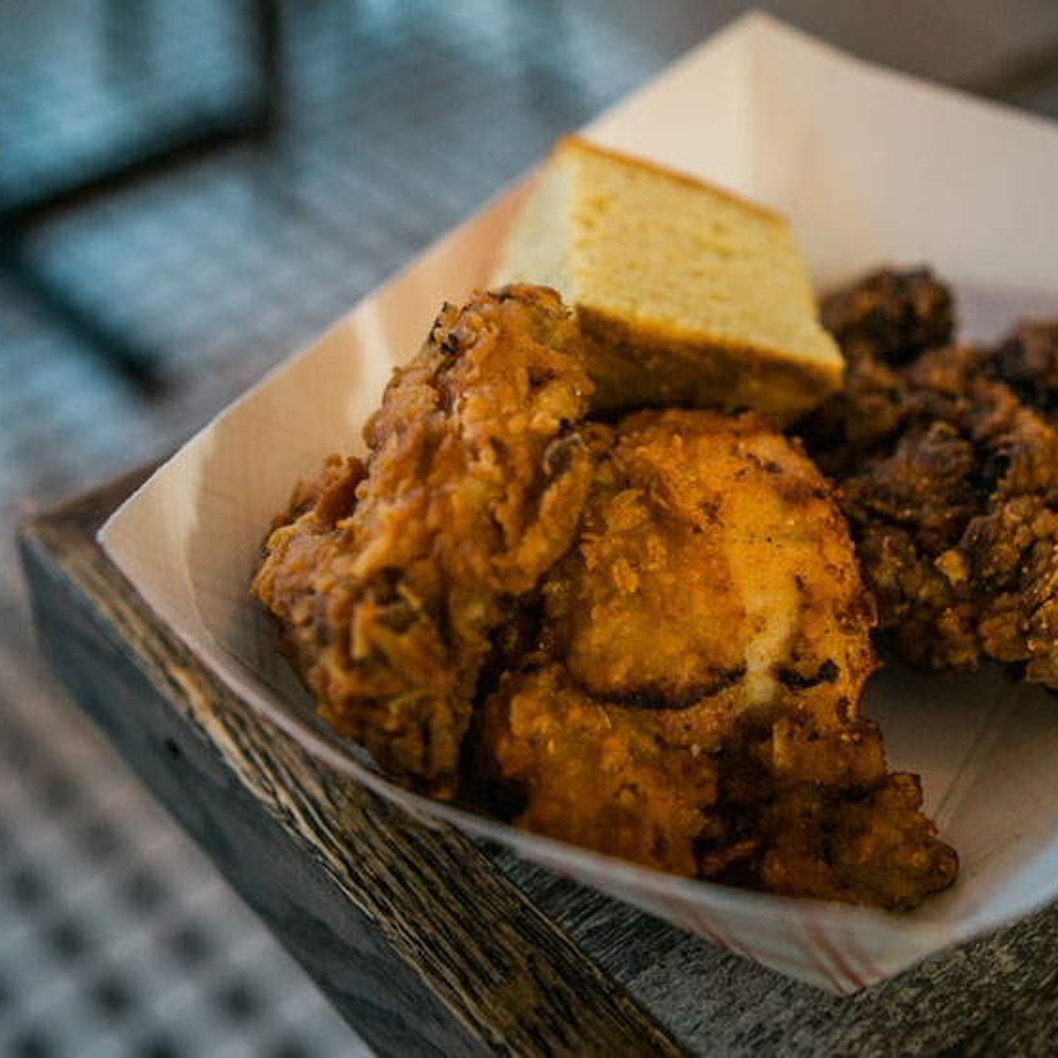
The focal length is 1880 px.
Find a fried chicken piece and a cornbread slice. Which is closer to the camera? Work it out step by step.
Fried chicken piece: at (435, 530), depth ≈ 25.9 cm
Cornbread slice: at (673, 285), depth ≈ 32.8 cm
Depths: 25.9 < 32.8
Closer to the camera: fried chicken piece
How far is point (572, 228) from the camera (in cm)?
32.7
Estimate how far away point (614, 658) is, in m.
0.277
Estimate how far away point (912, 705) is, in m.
0.321
